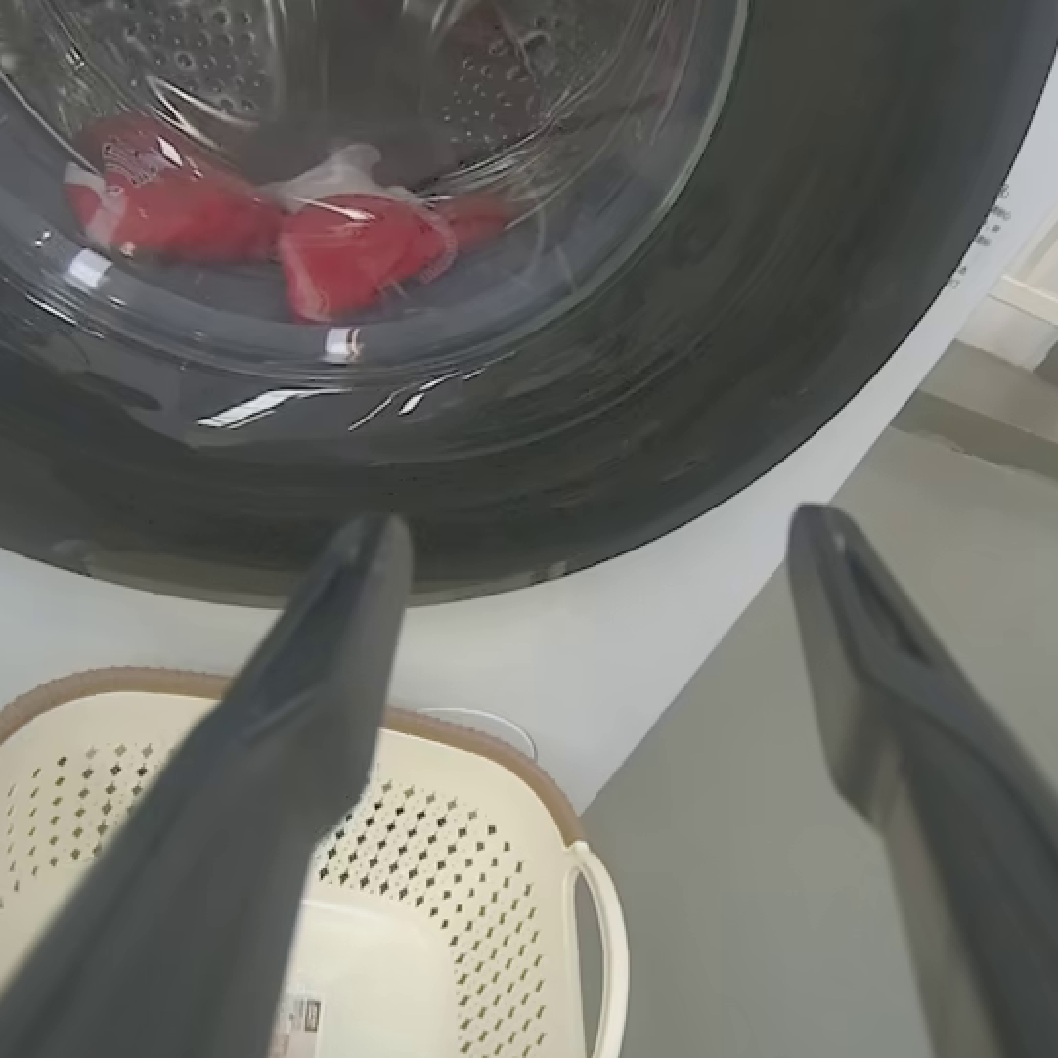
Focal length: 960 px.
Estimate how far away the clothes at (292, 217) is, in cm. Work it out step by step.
Physical span ~ 16.7 cm
Endpoints: (78, 143), (444, 270)
Apparent span = sqrt((444 - 78)**2 + (270 - 143)**2) = 387 px
Depth = focal length * physical span / apparent span = 960 * 16.7 / 387 = 41.4 cm
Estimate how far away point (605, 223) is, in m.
0.40
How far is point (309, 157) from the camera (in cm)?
43.1
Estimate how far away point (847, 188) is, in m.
0.33
